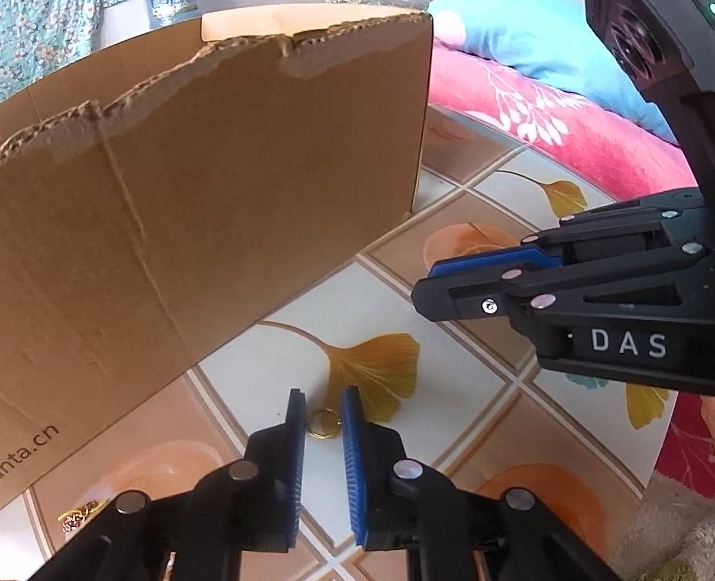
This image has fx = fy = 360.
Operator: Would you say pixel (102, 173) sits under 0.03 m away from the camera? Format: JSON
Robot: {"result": false}
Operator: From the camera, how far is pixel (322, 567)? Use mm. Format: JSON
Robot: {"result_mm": 89}
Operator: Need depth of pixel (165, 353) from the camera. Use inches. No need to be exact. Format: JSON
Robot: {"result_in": 5}
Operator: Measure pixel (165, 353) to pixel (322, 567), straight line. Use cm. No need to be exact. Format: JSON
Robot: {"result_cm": 9}
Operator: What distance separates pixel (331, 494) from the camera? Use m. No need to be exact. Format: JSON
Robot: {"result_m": 0.11}
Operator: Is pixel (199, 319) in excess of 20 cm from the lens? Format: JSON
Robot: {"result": false}
